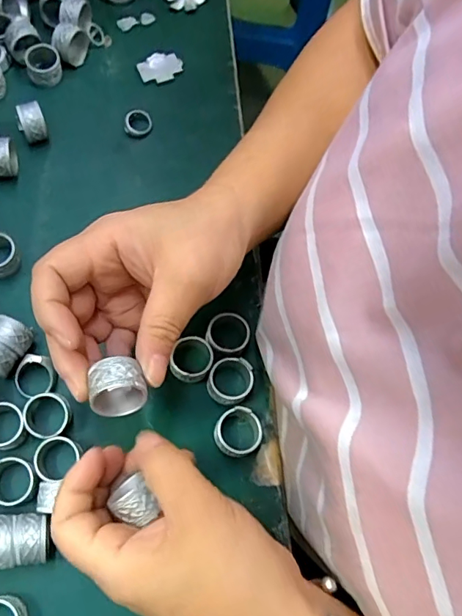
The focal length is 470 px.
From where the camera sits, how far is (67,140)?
14.59 inches

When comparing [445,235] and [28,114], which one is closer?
[445,235]

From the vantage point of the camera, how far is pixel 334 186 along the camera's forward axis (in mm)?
234

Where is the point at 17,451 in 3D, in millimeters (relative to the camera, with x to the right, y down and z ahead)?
(-135, 91, 268)

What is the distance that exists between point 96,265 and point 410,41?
0.162m

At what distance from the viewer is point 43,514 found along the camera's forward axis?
9.37 inches

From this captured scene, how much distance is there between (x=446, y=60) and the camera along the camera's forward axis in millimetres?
195

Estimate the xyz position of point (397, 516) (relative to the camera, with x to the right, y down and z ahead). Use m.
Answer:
(0.057, 0.077, 0.177)

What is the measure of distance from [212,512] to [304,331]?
0.104 metres

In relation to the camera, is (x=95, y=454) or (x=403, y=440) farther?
(x=95, y=454)

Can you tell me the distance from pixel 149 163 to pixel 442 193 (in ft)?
0.796

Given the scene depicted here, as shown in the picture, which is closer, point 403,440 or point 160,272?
point 403,440

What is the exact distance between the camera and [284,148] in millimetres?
283

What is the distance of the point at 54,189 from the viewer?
0.354 metres

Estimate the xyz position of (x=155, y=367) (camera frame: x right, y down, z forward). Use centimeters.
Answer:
(-3.9, 3.0, 22.2)

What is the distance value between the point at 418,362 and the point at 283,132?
0.517 ft

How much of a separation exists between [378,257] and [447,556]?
0.116m

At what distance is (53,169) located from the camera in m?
0.359

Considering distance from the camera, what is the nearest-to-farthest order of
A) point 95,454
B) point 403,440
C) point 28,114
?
point 403,440 < point 95,454 < point 28,114

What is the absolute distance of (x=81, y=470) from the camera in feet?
0.689

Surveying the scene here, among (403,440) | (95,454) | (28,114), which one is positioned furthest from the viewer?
(28,114)

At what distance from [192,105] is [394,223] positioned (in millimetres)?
255

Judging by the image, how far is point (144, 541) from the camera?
18.7 cm
